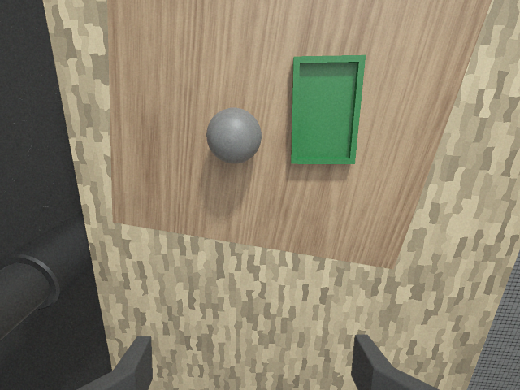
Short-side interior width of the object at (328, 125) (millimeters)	58
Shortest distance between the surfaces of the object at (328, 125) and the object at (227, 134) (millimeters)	34
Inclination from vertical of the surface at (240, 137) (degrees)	68
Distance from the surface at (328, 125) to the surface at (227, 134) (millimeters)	113
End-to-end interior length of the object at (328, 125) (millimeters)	96
